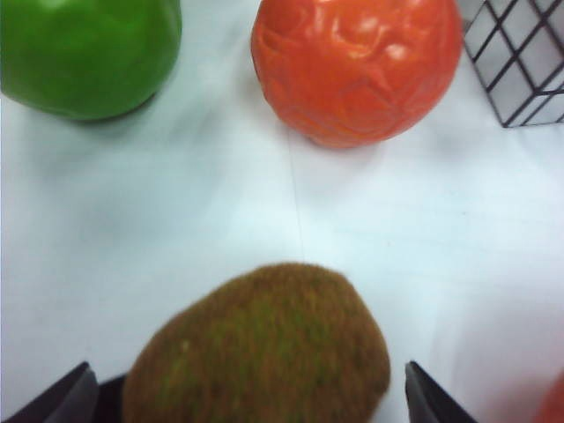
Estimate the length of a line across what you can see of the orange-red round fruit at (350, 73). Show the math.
Real size ≈ 7.0 cm
Endpoints: (256, 73), (453, 73)
Size in pixels = 453 - 256 = 197 px
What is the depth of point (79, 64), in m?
0.13
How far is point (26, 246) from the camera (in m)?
0.15
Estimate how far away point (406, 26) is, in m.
0.12
